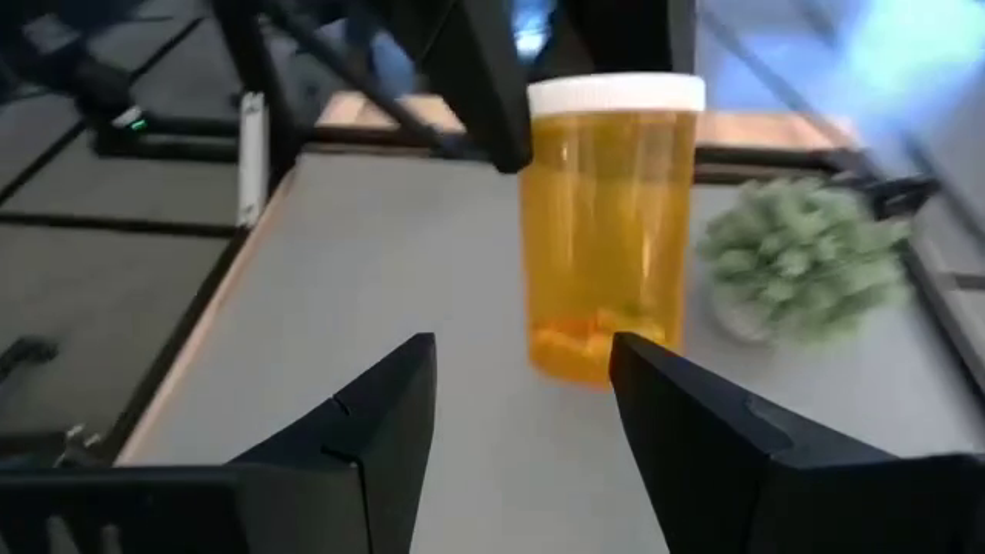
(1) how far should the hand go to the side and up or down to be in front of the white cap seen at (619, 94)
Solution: right by 17 millimetres and up by 54 millimetres
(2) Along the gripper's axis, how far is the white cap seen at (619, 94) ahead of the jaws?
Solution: approximately 17 millimetres
